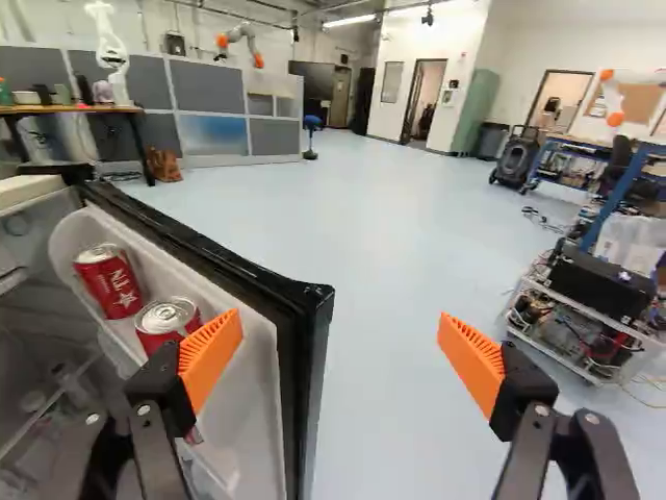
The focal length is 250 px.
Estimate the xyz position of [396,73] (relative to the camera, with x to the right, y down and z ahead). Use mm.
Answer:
(1598, -5470, 7223)

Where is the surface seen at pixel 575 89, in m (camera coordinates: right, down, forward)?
(5.072, -3.716, 5.196)

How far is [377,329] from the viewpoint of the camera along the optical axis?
123.8cm

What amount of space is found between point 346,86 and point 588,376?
396.69 inches

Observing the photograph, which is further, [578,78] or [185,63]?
[578,78]

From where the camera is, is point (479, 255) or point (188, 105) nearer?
point (479, 255)

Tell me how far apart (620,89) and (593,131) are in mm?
2540

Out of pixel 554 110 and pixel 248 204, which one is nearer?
pixel 248 204

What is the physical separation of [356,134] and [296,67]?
2803mm

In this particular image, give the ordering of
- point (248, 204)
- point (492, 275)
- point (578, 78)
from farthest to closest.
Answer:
point (578, 78) > point (248, 204) > point (492, 275)

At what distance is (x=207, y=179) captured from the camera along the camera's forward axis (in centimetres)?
303.4

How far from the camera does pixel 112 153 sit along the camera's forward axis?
8.704 ft

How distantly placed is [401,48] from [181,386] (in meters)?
9.231

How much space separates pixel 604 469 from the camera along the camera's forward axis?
79 millimetres

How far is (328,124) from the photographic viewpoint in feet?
29.603

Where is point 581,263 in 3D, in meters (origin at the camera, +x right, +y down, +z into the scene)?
(1.003, 0.012, 1.026)

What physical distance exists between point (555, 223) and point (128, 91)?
5.058 m

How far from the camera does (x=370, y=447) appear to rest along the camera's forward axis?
79.5cm

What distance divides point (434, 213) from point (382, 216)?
68.1cm

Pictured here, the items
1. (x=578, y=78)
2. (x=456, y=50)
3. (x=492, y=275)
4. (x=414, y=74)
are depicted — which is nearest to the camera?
(x=492, y=275)

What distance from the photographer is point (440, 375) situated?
104.8cm

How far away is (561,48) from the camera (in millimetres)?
5131

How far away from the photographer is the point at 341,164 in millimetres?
4481
